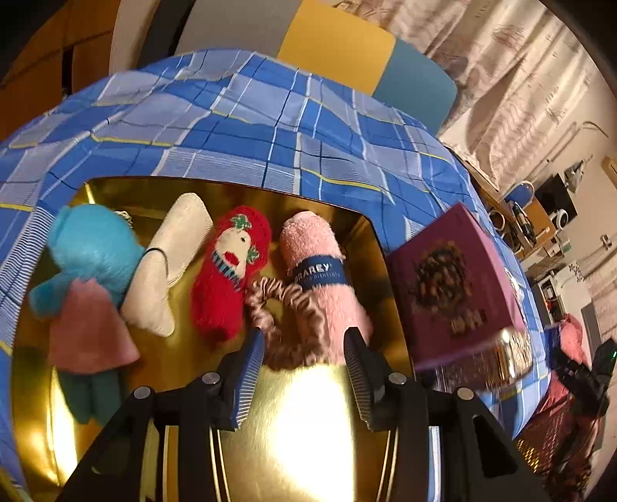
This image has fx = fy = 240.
Which would the camera see as farther away: the spot at (348, 388) or the spot at (438, 208)?
(1) the spot at (348, 388) (2) the spot at (438, 208)
2

Farther one, the spot at (168, 96) or the spot at (306, 299)?
(1) the spot at (168, 96) (2) the spot at (306, 299)
1

Estimate the camera's range to the spot at (384, 416).
(1) 106 millimeters (2) 66 millimeters
2

Quick one: depth of the spot at (425, 394)?
(1) 65 millimeters (2) 16 millimeters (3) 132 millimeters (4) 32 millimeters
1

Say the depth of the spot at (280, 153).
(1) 214 millimeters (2) 312 millimeters
2

Say how far the spot at (306, 299) is from the spot at (425, 394).
(1) 17 millimeters (2) 31 millimeters (3) 57 millimeters (4) 104 millimeters
4

I want to know how far the spot at (168, 96) is from the spot at (348, 388).
(1) 258 millimeters (2) 523 millimeters
2

